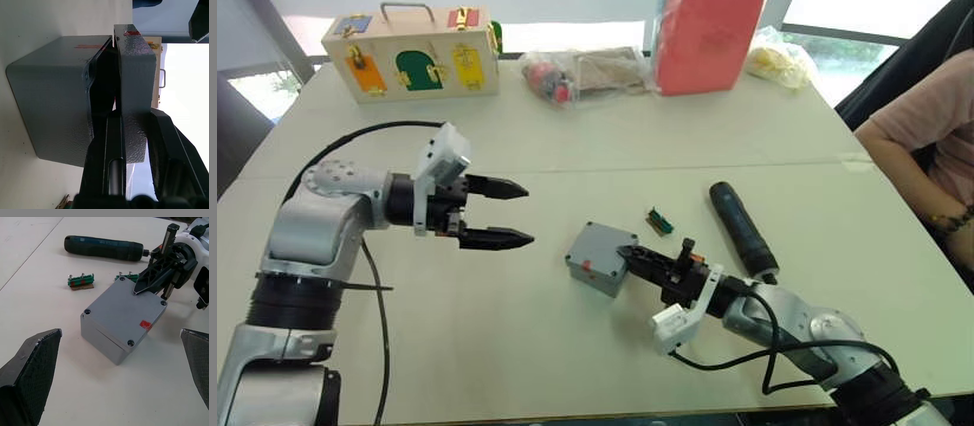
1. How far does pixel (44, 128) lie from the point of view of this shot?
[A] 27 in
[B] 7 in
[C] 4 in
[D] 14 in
[C]
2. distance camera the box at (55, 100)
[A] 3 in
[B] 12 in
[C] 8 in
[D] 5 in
[A]
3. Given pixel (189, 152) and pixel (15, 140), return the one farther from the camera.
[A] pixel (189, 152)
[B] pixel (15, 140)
[B]
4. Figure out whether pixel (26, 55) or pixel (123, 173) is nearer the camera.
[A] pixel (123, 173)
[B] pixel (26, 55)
[A]
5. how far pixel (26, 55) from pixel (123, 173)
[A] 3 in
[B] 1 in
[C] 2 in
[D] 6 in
[A]
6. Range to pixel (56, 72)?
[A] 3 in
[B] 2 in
[A]
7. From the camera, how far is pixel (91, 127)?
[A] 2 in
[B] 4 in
[B]
